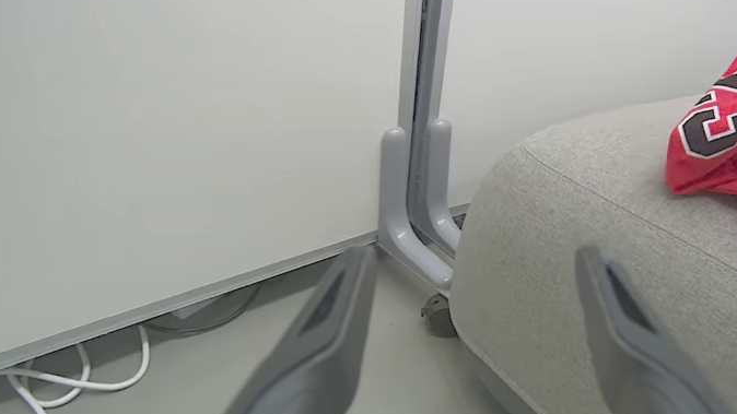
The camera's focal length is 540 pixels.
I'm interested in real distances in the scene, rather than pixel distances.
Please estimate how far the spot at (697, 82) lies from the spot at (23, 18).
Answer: Estimated: 120 cm.
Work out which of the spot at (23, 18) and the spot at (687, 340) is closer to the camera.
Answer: Looks like the spot at (687, 340).
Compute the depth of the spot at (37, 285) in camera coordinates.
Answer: It's 60 cm away.
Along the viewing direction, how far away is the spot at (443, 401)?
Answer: 63 cm or so.
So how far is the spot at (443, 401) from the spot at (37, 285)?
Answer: Around 44 cm, point to point.
